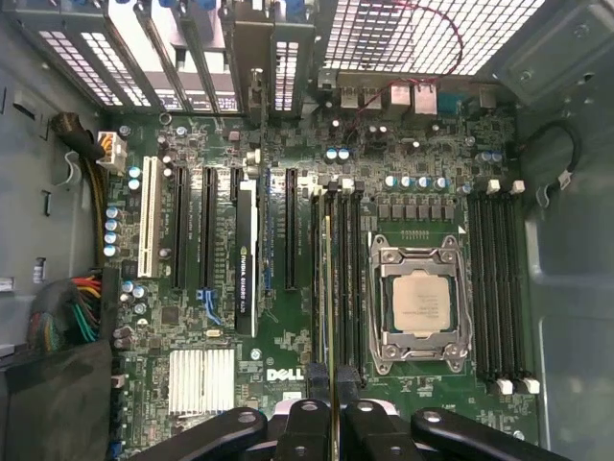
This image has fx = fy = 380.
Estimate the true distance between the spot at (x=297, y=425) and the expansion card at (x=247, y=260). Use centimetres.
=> About 11.8 cm, straight-line.
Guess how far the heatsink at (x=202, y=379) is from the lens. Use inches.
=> It's roughly 10.2 in from the lens.
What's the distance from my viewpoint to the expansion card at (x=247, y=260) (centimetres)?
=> It's about 21.2 cm away.
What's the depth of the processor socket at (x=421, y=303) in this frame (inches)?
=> I'd say 11.0 in.
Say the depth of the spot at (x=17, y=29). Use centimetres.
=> 19.0 cm or so.
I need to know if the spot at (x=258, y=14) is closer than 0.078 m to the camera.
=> No.
